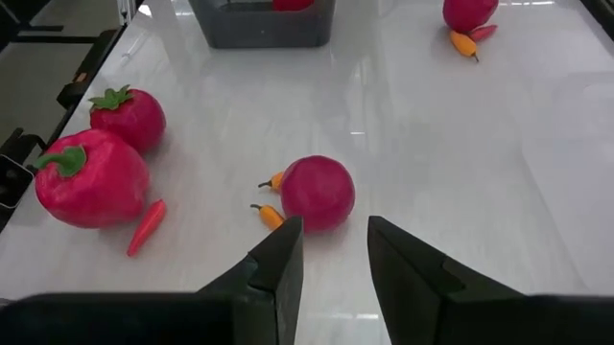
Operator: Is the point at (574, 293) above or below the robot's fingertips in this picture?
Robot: Below
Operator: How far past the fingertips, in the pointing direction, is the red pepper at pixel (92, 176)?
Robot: Around 5.1 in
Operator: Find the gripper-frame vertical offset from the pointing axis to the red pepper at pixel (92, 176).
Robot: 1.2 in down
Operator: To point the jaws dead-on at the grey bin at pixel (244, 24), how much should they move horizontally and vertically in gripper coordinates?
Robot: 3.9 in left, 3.9 in up
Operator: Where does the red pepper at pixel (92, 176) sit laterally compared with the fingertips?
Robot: 7.1 in left
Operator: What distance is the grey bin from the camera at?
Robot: Around 16.1 in
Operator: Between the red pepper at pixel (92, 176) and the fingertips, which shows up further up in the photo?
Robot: The red pepper at pixel (92, 176)
